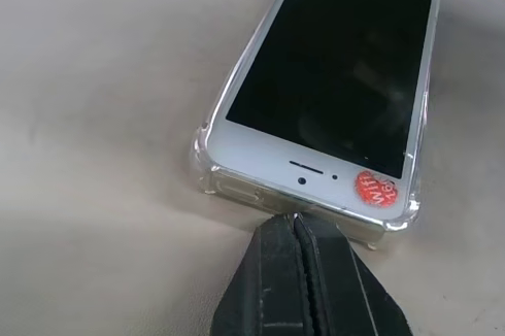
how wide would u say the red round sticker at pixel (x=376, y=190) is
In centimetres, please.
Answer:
1.1 cm, roughly.
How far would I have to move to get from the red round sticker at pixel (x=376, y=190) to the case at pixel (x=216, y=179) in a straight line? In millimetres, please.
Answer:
Estimated: 41 mm.
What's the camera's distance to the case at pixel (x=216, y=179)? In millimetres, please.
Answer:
I'd estimate 102 mm.
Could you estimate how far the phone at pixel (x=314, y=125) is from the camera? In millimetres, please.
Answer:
Depth: 113 mm.
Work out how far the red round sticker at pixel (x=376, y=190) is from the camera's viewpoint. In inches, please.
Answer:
It's about 4.1 in away.
